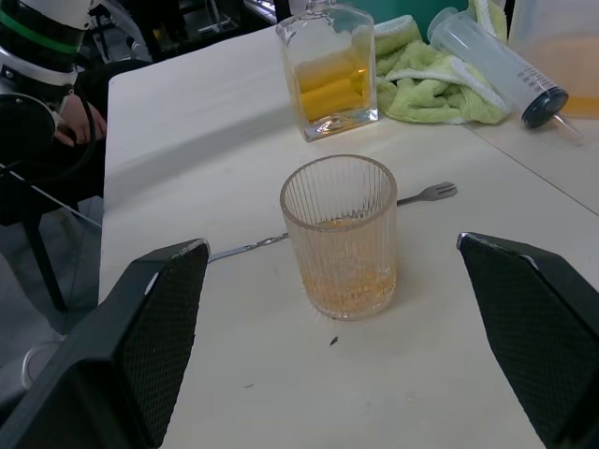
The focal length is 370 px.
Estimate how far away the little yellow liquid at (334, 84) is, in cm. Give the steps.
True size ≈ 7.7 cm
Edge pixels: (298, 95), (367, 75)
Size in pixels = √((367 − 298)² + (95 − 75)²) = 72 px
Depth = focal length × true size ÷ size in pixels = 370 × 7.7 ÷ 72 = 39.6 cm
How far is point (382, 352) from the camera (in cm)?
23.7
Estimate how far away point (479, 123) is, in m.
0.394
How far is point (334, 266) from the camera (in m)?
0.218
